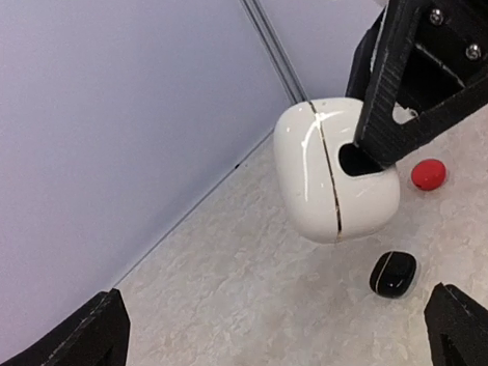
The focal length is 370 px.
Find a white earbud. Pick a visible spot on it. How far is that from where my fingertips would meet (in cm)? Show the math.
Where the fingertips would meet: at (275, 313), depth: about 9.4 cm
White earbud: at (337, 194), depth: about 12.3 cm
Ahead = object depth - fingertip depth = 12.3 - 9.4 = 2.9 cm
Right of the fingertips: about 2.2 cm
Down from the fingertips: about -2.9 cm
Total distance = sqrt(ahead^2 + right^2 + down^2) = sqrt(2.9^2 + 2.2^2 + (-2.9)^2) = 4.7 cm
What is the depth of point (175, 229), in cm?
66.5
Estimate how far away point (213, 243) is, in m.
0.578
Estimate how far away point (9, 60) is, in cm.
50.4
